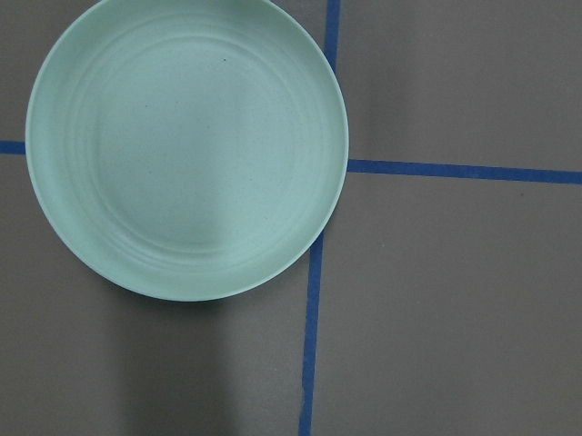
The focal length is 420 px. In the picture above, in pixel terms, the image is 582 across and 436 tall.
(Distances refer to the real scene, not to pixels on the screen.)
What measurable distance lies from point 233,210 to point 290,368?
0.451 ft

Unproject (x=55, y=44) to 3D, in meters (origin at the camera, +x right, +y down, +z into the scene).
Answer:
(-0.163, -0.119, 0.290)

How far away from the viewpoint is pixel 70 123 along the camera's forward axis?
0.999 ft

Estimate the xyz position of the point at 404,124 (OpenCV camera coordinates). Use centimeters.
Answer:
(8.9, -7.3, 33.2)

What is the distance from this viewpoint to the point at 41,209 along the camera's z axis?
32.1 cm

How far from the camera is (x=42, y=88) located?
29.4cm

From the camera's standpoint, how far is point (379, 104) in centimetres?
33.0

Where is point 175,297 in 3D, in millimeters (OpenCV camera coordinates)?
(-83, 59, 304)

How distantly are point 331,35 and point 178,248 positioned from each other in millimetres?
202

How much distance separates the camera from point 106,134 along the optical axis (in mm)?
311

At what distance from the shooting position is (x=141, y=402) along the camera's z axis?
1.105 ft

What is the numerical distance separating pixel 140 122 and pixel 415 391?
308 mm

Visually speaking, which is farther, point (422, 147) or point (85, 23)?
point (422, 147)

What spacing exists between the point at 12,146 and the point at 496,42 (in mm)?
384

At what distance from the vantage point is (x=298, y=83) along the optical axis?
0.308 m

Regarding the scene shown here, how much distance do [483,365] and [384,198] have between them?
165mm

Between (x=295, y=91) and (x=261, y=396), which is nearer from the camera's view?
(x=295, y=91)

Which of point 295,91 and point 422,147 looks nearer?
point 295,91

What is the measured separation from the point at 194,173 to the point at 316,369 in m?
0.186

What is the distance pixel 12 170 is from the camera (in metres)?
0.317

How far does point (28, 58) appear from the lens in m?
0.312
